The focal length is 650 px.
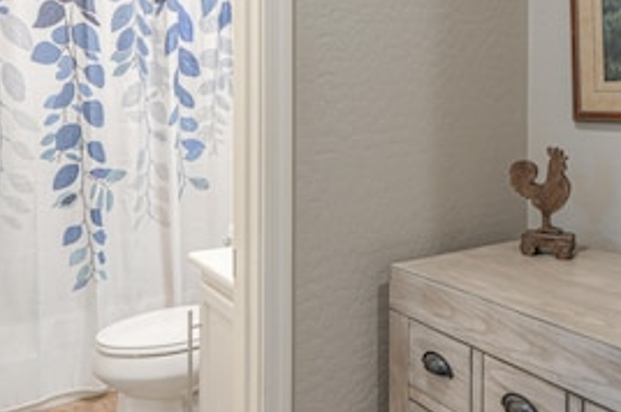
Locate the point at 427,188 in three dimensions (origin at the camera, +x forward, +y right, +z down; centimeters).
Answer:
(149, 27, -5)

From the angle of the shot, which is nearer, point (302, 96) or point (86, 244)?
point (302, 96)

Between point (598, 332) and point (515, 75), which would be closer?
point (598, 332)

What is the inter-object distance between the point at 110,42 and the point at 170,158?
0.58 metres

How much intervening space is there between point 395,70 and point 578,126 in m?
0.48

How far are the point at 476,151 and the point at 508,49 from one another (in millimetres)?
273

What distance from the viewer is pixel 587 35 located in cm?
141

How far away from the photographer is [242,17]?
1.28 metres

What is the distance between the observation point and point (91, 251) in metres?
2.94

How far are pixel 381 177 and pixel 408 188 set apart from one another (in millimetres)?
81

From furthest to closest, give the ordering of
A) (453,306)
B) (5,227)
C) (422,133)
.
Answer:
(5,227) → (422,133) → (453,306)

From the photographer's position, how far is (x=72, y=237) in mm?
2891

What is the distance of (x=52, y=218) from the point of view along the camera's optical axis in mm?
2840

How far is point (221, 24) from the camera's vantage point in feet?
9.80

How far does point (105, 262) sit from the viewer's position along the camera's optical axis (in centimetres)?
297

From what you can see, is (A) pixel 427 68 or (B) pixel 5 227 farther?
(B) pixel 5 227

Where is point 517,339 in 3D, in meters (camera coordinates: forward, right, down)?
(1.09, 0.34, 0.21)

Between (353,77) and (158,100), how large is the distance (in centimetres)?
180

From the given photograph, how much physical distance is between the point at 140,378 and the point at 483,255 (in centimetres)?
137

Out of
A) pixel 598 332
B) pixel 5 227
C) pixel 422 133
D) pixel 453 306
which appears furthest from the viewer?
pixel 5 227

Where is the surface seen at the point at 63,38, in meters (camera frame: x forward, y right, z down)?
(2.75, -1.04, -0.72)

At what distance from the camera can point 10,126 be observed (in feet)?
8.87

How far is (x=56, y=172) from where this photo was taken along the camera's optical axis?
9.25 feet
